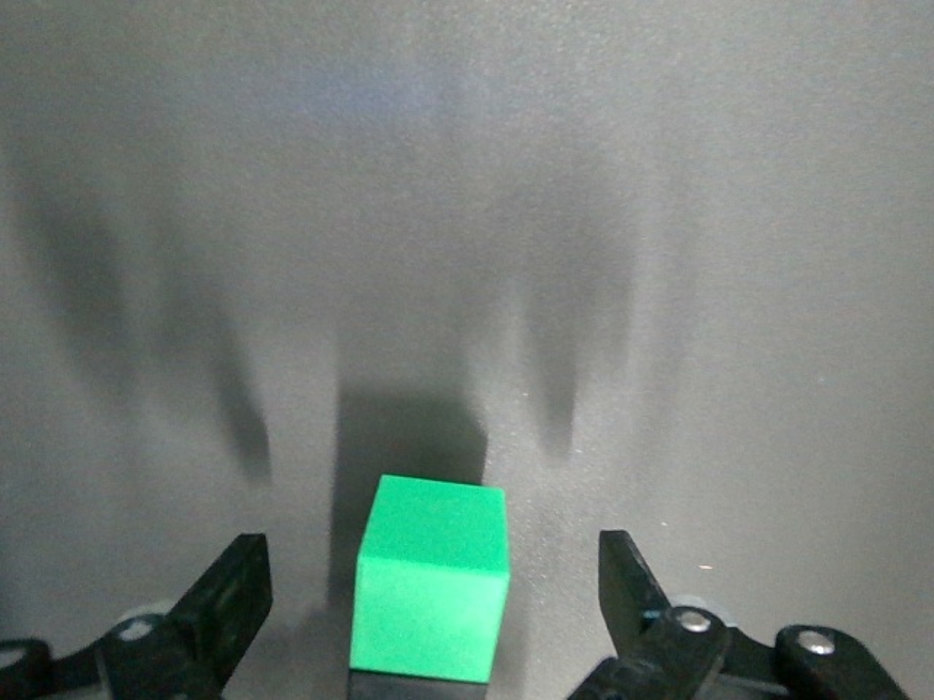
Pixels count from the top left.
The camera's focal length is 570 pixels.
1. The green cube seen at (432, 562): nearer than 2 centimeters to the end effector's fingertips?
no
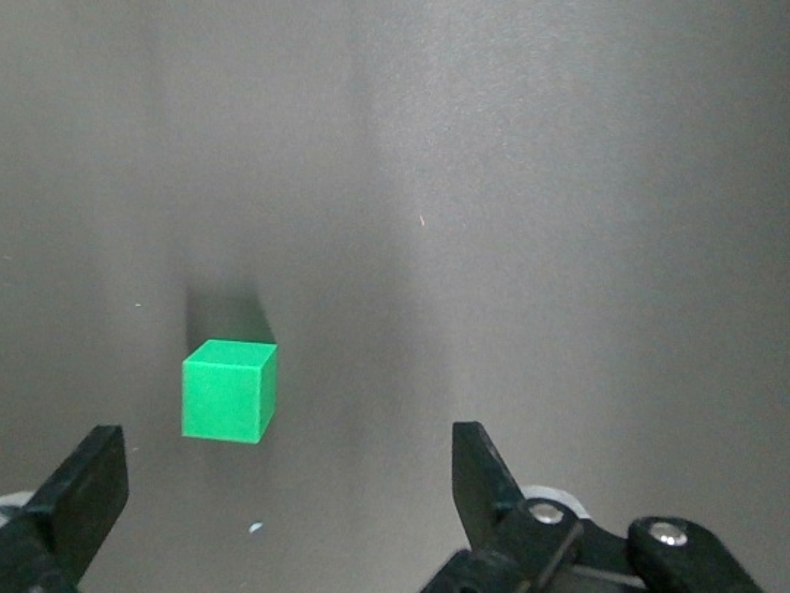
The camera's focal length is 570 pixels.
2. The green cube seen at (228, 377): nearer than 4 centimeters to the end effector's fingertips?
no
